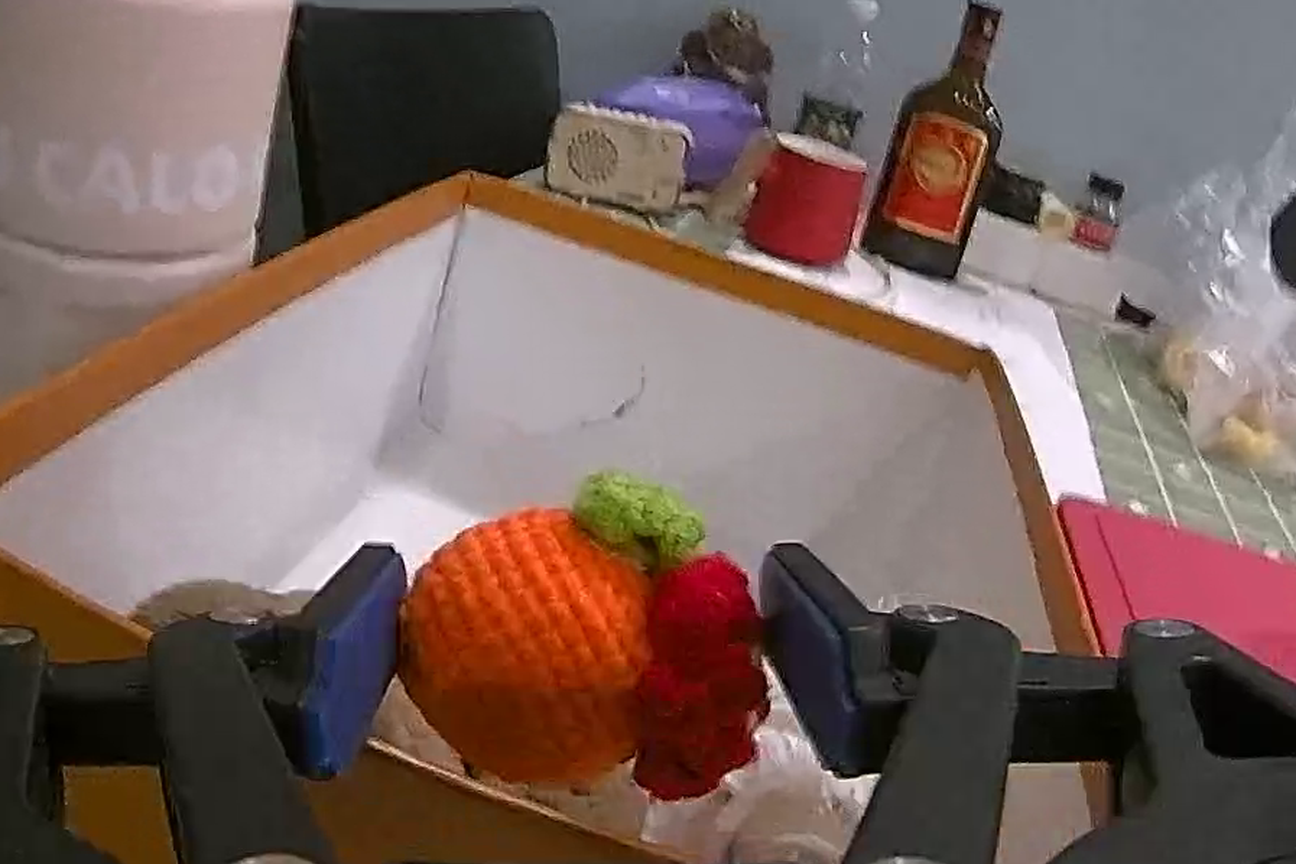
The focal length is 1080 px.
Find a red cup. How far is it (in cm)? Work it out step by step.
Pixel: (809, 187)
Edge pixels: (757, 184), (855, 218)
Span in pixels = √((855 − 757)² + (218 − 184)²) = 104 px
Real span ≈ 8.3 cm
Distance from the camera = focal length × real span ÷ span in pixels = 1080 × 8.3 ÷ 104 = 86.2 cm
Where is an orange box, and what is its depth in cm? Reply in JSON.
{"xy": [432, 369], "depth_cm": 42.7}
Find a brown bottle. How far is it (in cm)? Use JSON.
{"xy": [947, 133], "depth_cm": 89.3}
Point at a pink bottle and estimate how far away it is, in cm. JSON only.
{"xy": [143, 3], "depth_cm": 20.9}
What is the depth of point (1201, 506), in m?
0.585
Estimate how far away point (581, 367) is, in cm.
41.2
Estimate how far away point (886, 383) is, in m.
0.386
